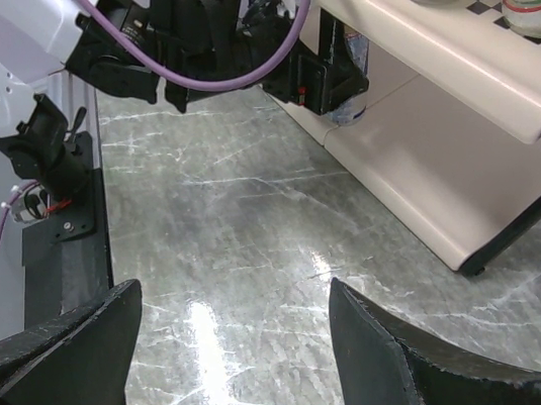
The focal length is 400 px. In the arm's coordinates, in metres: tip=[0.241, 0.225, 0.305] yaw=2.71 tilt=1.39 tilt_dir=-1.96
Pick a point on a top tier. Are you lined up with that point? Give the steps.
Top tier: at (506, 75)
Going straight down, the gripper lands at: (303, 397)
Offset right in the picture ≈ 0.159 m
Offset up in the picture ≈ 0.158 m
Picture right, in the arm's axes = (cos(yaw), sin(yaw)) = (cos(2.71), sin(2.71)) = (-0.908, 0.418)
Picture up, in the arm's axes = (-sin(yaw), cos(yaw)) = (-0.418, -0.908)
Move = offset right × picture right + offset up × picture up = 0.159 × (-0.908, 0.418) + 0.158 × (-0.418, -0.908) = (-0.210, -0.077) m
Target = tip + move = (0.241, 0.225) + (-0.210, -0.077) = (0.031, 0.148) m
Distance to move = √((-0.210)² + (-0.077)²) = 0.224 m
Lined up (within 0.02 m)? 0.224 ≥ 0.02, so no
